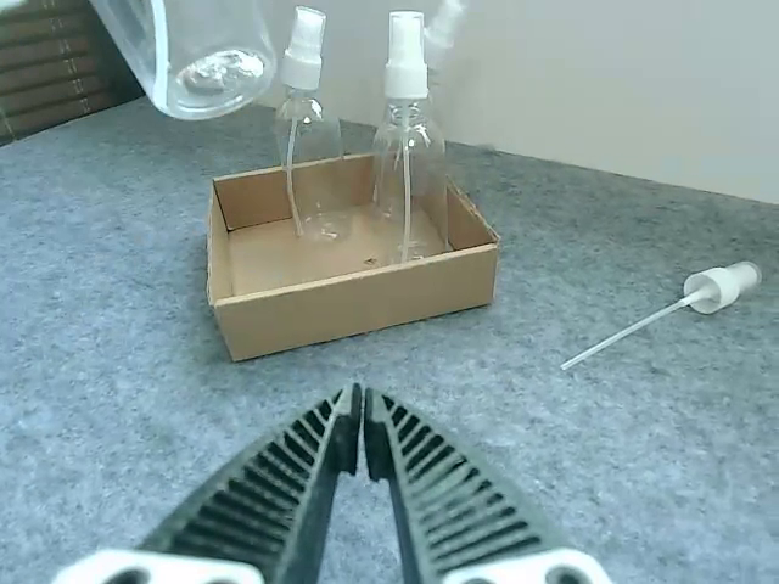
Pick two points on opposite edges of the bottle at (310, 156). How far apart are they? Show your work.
Actual size ≈ 13.9 cm
Edges: (293, 24), (322, 240)
Size in the image = √((322 − 293)² + (240 − 24)²) = 218 px
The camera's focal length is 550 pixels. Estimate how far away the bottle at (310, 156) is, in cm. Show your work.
Depth = focal length × actual size / size in the image = 550 × 13.9 / 218 = 35.1 cm
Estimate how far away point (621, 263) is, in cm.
34.8
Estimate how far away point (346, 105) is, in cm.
56.6
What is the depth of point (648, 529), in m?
0.211
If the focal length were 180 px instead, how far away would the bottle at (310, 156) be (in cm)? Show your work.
Depth = focal length × actual size / size in the image = 180 × 13.9 / 218 = 11.5 cm
